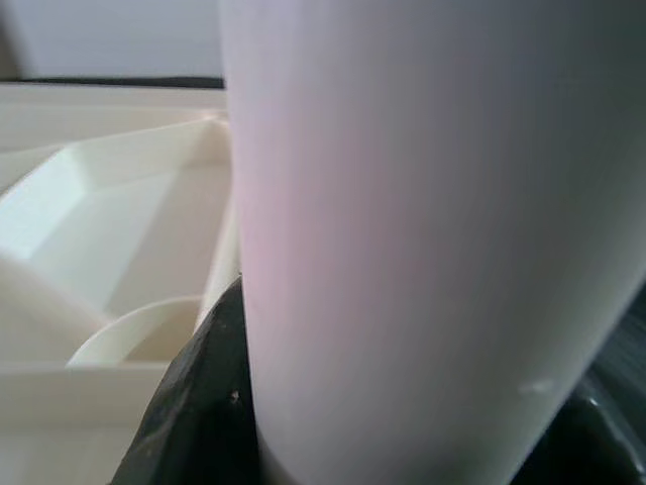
When you look at this photo, can you tell me which of the two, point (499, 80) or point (227, 297), is positioned farther away from the camera that took it? Answer in JSON.

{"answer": "point (227, 297)"}

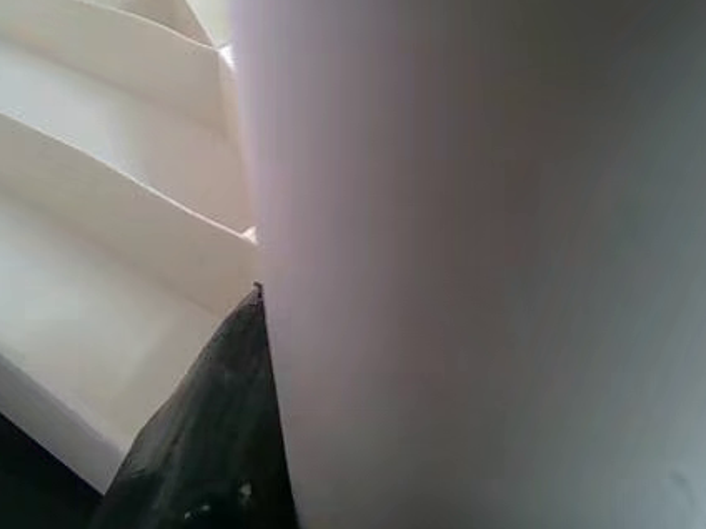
When you look at this photo, can you tell me which of the two, point (125, 315) or point (638, 232), is positioned farther away from the camera that took it? Answer in JSON.

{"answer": "point (125, 315)"}

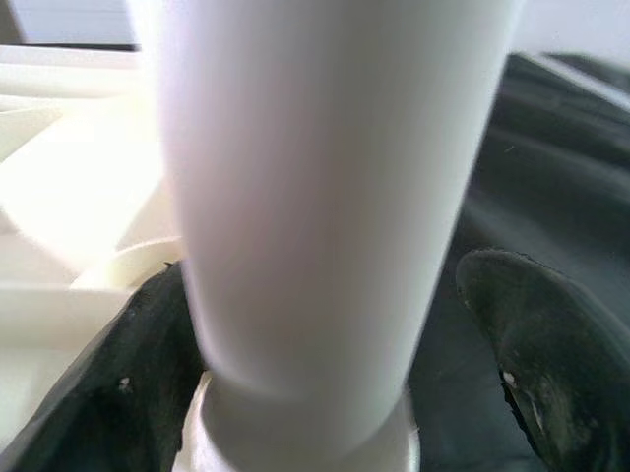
When you look at this photo, can you tell me which of the two, point (234, 373) or point (447, 63), is positioned farther away from the camera that took it? Answer in JSON.

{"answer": "point (234, 373)"}

